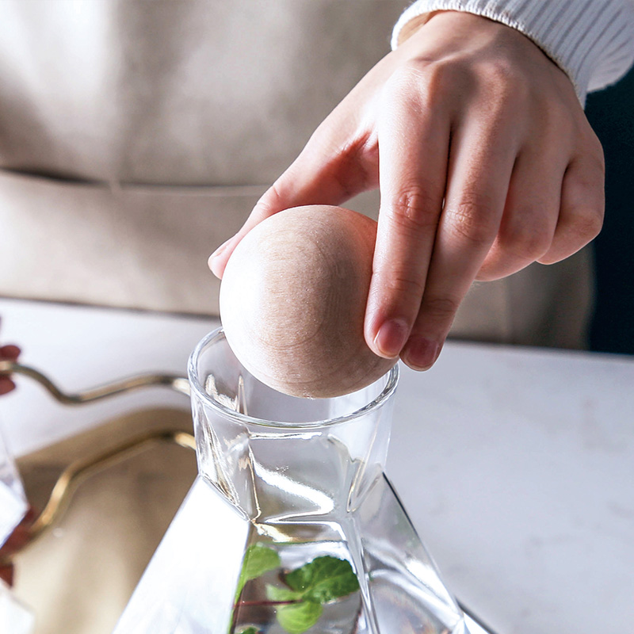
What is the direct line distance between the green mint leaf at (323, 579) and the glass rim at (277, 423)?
Roughly 7.4 centimeters.

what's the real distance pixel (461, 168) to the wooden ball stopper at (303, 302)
They're about 7.1 centimeters apart.

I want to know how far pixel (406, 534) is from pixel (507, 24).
Looks like 19.4 centimeters.

